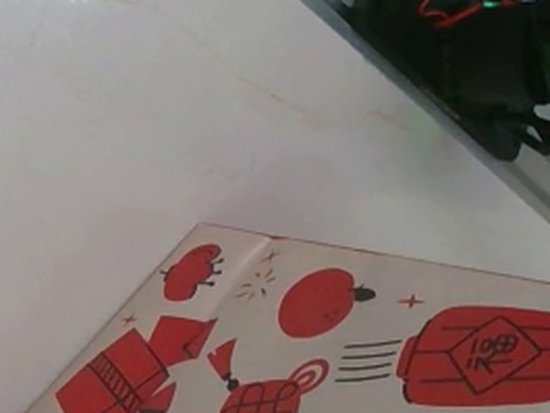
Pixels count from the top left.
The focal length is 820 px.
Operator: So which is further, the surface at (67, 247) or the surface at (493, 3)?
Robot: the surface at (493, 3)
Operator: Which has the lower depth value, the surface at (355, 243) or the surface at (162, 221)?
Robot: the surface at (162, 221)
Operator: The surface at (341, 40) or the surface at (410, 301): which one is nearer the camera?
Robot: the surface at (410, 301)
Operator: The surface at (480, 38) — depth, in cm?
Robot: 49.7 cm
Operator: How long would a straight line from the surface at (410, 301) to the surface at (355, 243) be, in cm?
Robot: 20.8 cm
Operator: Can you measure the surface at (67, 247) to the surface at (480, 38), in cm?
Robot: 27.8 cm
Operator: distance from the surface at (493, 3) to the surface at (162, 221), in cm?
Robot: 25.5 cm
